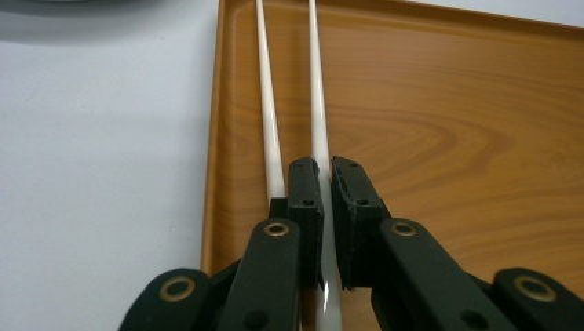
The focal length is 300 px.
Question: Find the depth of point (551, 128). Roughly is fine.
Answer: I'd estimate 18 cm.

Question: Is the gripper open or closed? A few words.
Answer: Nearly closed, around a white stick

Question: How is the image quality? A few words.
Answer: Slightly soft and grainy

Question: What depth would a depth sensor at the camera report for point (380, 47)? Roughly is fine.
Answer: About 20 cm.

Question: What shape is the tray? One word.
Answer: Rectangular

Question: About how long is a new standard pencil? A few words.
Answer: About 19 cm

Question: What's the depth of the tray at (446, 138) in this frame? Roughly is fine.
Answer: About 15 cm from the camera.

Question: Depth ordering question: point (170, 48) in front of point (265, 102) relative to the camera? (yes/no)
Answer: No.

